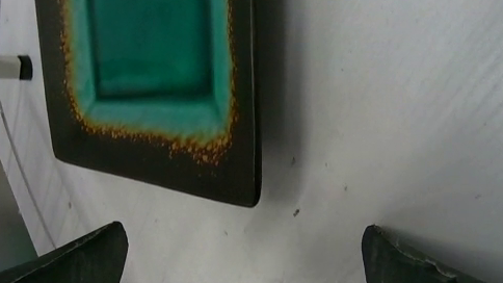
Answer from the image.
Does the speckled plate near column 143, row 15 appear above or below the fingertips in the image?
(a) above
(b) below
(a)
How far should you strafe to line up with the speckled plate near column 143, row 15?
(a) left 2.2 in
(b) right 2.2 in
(a)
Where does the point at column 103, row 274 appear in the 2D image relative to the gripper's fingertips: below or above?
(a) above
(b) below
(b)
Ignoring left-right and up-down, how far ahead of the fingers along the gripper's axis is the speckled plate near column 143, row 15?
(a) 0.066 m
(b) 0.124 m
(b)
